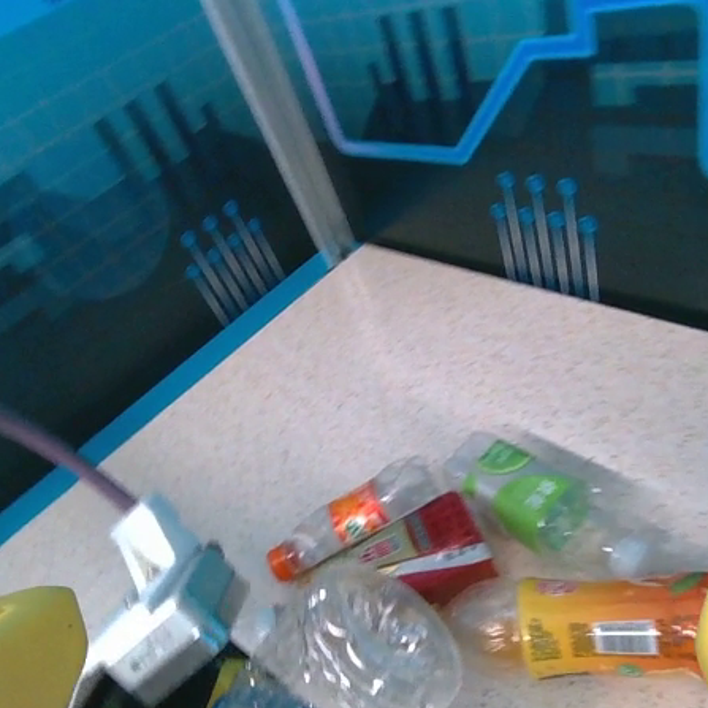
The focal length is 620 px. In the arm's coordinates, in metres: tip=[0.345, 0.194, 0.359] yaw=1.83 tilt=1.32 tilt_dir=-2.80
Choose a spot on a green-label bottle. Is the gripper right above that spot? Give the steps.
Green-label bottle: pixel (534, 491)
Going straight down, the gripper lands: below the image
Gap right in the image ≈ 0.022 m
Gap up in the image ≈ 0.237 m
Image right, in the arm's axes = (cos(yaw), sin(yaw)) = (cos(1.83), sin(1.83)) = (-0.256, 0.967)
Image up, in the arm's axes = (-sin(yaw), cos(yaw)) = (-0.967, -0.256)
Move = gap right × image right + gap up × image up = 0.022 × (-0.256, 0.967) + 0.237 × (-0.967, -0.256) = (-0.235, -0.039) m
New position = tip + move = (0.345, 0.194) + (-0.235, -0.039) = (0.110, 0.155) m
Distance to move = √((-0.235)² + (-0.039)²) = 0.238 m
Lined up (within 0.02 m)? 0.238 ≥ 0.02, so no
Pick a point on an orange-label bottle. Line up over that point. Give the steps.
Orange-label bottle: pixel (601, 626)
Going straight down, the gripper lands: below the image
Gap right in the image ≈ 0.043 m
Gap up in the image ≈ 0.134 m
Image right, in the arm's axes = (cos(yaw), sin(yaw)) = (cos(1.83), sin(1.83)) = (-0.256, 0.967)
Image up, in the arm's axes = (-sin(yaw), cos(yaw)) = (-0.967, -0.256)
Move = gap right × image right + gap up × image up = 0.043 × (-0.256, 0.967) + 0.134 × (-0.967, -0.256) = (-0.141, 0.007) m
New position = tip + move = (0.345, 0.194) + (-0.141, 0.007) = (0.204, 0.201) m
Distance to move = √((-0.141)² + 0.007²) = 0.141 m
Lined up before the move (within 0.02 m)? 0.141 ≥ 0.02, so no
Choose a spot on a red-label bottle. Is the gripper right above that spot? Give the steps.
Red-label bottle: pixel (358, 512)
Going straight down, the gripper lands: below the image
Gap right in the image ≈ -0.114 m
Gap up in the image ≈ 0.254 m
Image right, in the arm's axes = (cos(yaw), sin(yaw)) = (cos(1.83), sin(1.83)) = (-0.256, 0.967)
Image up, in the arm's axes = (-sin(yaw), cos(yaw)) = (-0.967, -0.256)
Move = gap right × image right + gap up × image up = -0.114 × (-0.256, 0.967) + 0.254 × (-0.967, -0.256) = (-0.216, -0.175) m
New position = tip + move = (0.345, 0.194) + (-0.216, -0.175) = (0.129, 0.019) m
Distance to move = √((-0.216)² + (-0.175)²) = 0.278 m
Lined up (within 0.02 m)? 0.278 ≥ 0.02, so no
